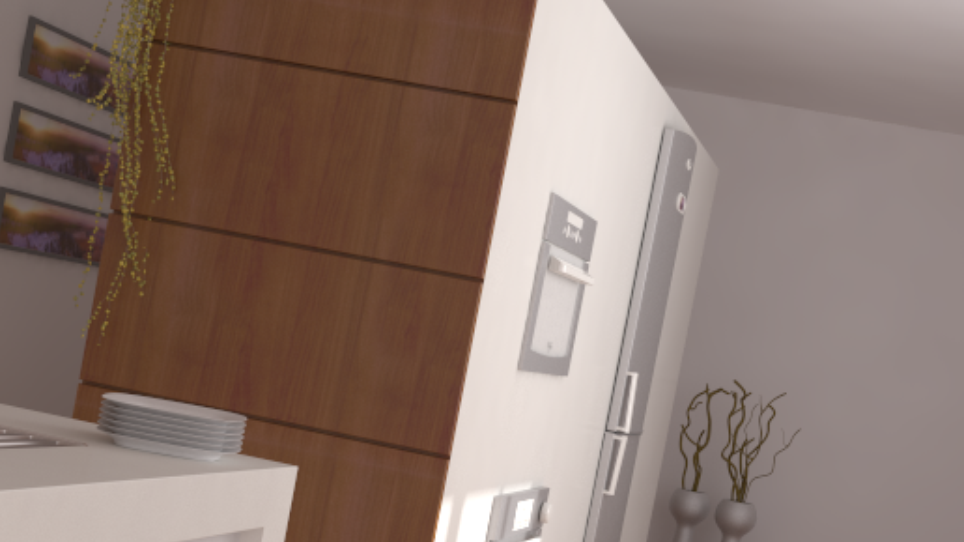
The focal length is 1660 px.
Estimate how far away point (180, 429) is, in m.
2.68
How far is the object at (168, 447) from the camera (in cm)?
269.1
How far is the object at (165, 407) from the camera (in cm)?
268.9
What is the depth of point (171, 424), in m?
2.68
